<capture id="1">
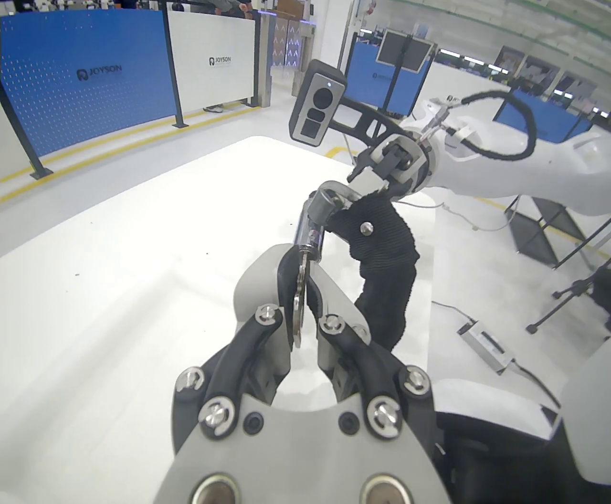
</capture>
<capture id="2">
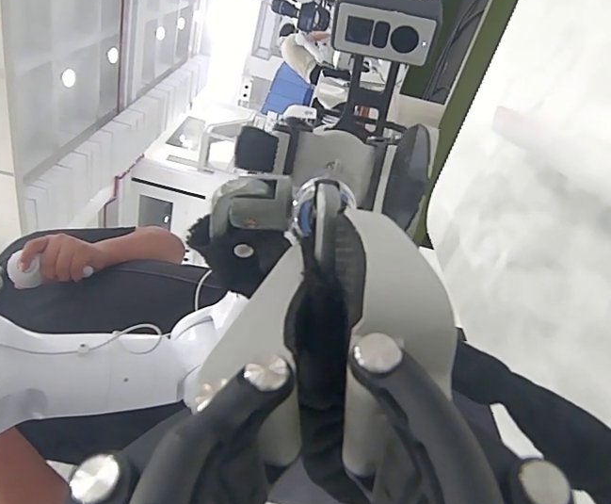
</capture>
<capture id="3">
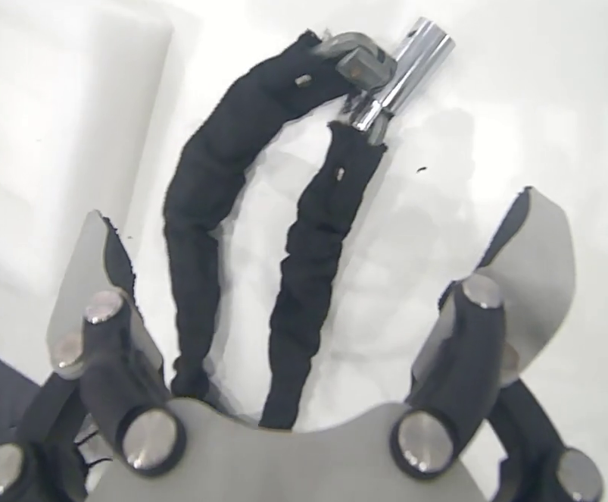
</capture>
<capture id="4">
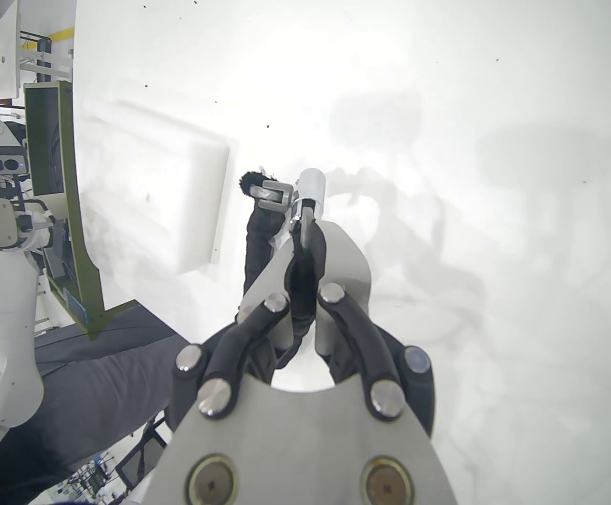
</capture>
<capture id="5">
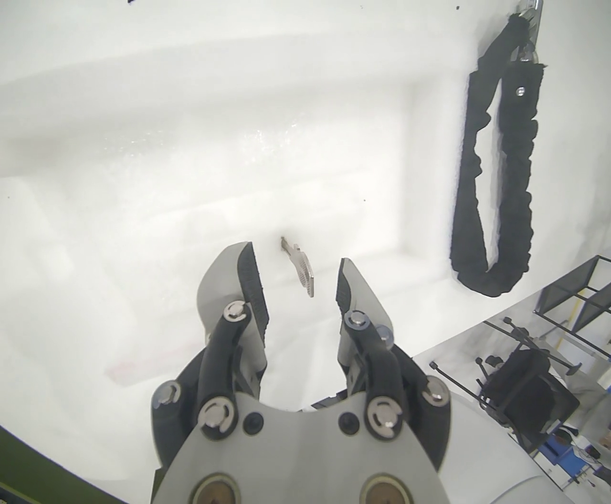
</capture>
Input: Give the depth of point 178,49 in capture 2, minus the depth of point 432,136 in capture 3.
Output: 22.6 ft
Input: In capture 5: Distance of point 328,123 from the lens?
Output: 0.5 ft
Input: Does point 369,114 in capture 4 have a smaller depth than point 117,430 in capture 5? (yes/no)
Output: yes
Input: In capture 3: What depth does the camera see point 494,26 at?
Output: 0.4 ft
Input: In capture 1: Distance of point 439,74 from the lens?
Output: 11.1 ft
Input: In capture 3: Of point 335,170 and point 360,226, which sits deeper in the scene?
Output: point 360,226
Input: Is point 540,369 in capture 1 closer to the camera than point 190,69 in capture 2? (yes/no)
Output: yes
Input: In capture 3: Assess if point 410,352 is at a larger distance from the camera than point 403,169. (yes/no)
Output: yes
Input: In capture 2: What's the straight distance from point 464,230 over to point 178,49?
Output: 25.0 ft
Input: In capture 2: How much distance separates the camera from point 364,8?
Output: 0.9 ft
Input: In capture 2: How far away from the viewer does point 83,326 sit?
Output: 2.4 ft
